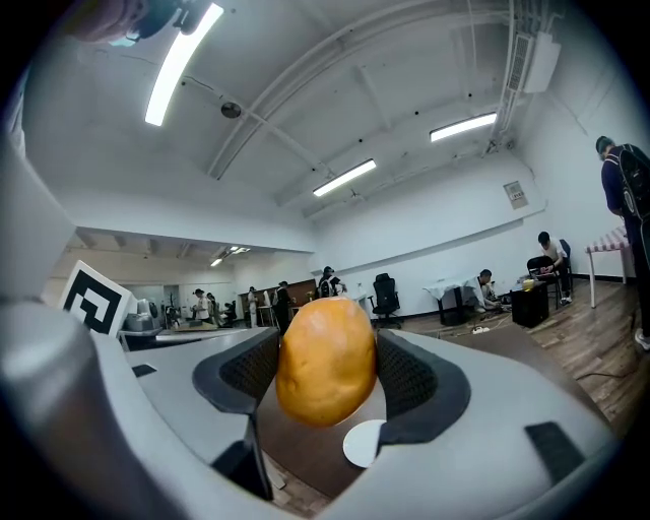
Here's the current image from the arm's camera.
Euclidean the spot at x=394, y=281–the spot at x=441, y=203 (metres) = 2.14
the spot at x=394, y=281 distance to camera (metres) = 3.48
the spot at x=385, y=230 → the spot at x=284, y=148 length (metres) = 2.91
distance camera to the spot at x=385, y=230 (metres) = 3.73
